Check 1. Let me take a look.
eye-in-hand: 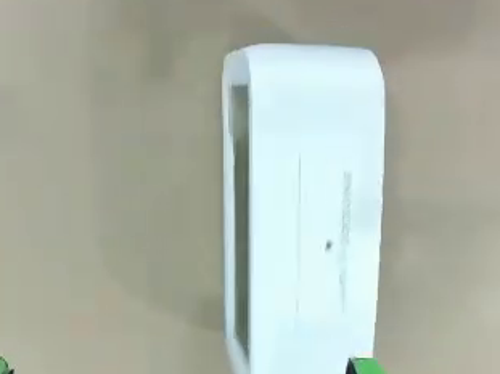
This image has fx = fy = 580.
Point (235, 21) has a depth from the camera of 9.6 in.
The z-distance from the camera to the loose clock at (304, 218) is 7.3 in.
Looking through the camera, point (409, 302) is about 10.8 in away.
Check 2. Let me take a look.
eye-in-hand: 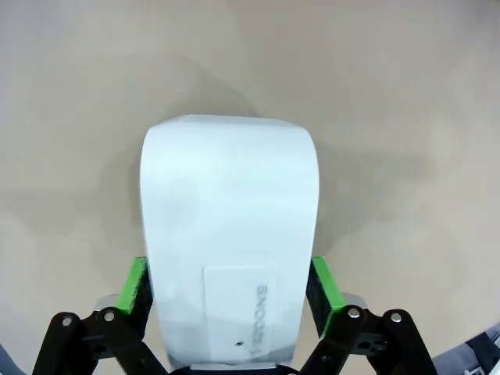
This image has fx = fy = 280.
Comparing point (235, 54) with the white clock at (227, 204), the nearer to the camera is the white clock at (227, 204).
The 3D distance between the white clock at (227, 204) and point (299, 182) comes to 0.8 in.
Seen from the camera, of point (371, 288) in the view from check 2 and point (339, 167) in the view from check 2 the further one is point (371, 288) in the view from check 2.
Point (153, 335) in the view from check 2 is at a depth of 6.5 in.
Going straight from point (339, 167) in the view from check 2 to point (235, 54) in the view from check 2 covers 2.9 in.
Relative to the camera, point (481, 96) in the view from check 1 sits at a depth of 10.4 in.
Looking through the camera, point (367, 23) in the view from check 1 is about 9.8 in away.
